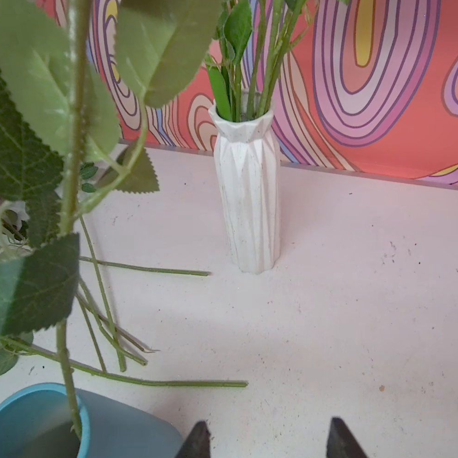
Putting the smooth matte blue vase at pixel (21,453) and the faceted white vase at pixel (246,148) in a lunchbox without changing their sideways order in the image, on which side does the faceted white vase at pixel (246,148) end up: right or left?
Right.
Sliding the camera sideways to centre the smooth matte blue vase at pixel (21,453), which way should it move, right or left?
Left.
If you crop this photo a little at a time from the top edge, which of the smooth matte blue vase at pixel (21,453) or the faceted white vase at pixel (246,148) gets cut off first?
The faceted white vase.
If the screen darkens row by row starting at the top, which of the faceted white vase at pixel (246,148) or the smooth matte blue vase at pixel (21,453) goes dark first?
The faceted white vase.
